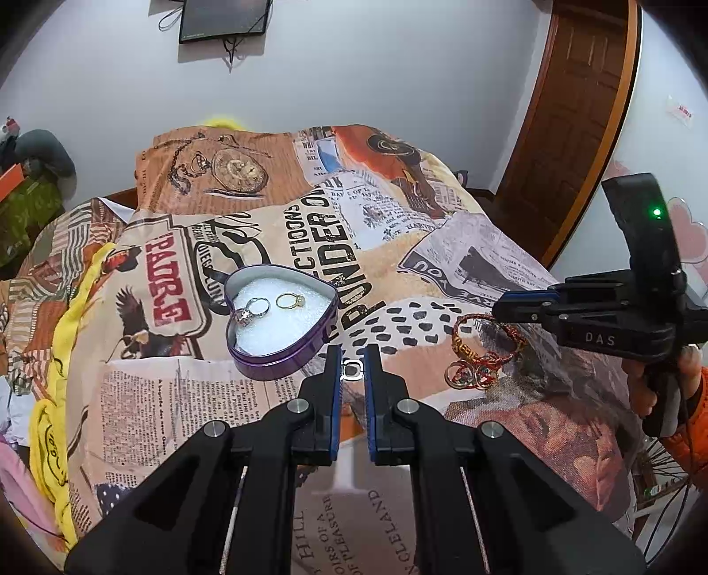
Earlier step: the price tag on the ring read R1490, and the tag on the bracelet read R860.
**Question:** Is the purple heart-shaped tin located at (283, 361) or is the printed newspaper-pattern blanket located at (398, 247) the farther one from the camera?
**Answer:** the printed newspaper-pattern blanket

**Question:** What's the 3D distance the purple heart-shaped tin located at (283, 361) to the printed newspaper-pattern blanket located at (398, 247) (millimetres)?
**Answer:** 182 mm

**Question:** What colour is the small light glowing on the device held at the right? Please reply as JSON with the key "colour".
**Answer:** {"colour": "green"}

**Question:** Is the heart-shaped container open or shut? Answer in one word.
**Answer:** Open

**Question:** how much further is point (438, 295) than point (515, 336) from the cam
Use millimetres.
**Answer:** 41 mm

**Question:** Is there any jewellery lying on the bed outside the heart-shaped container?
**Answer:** Yes, there is.

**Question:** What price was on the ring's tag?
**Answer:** The ring's tag read R1490.

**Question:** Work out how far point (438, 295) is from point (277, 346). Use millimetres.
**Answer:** 151 mm

